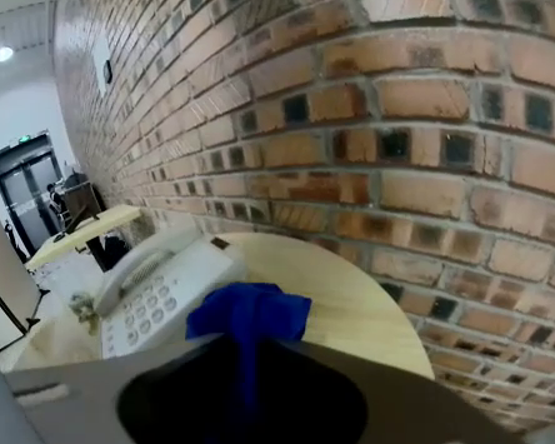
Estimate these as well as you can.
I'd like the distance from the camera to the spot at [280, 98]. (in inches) About 11.1 in.
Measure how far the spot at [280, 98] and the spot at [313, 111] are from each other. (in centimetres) 6.0 cm
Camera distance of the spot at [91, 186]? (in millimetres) It's roughly 1809 mm from the lens.
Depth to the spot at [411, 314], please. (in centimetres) Estimated at 29.7 cm.
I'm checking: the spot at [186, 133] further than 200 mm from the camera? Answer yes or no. yes
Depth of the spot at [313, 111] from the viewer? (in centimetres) Roughly 26.7 cm.
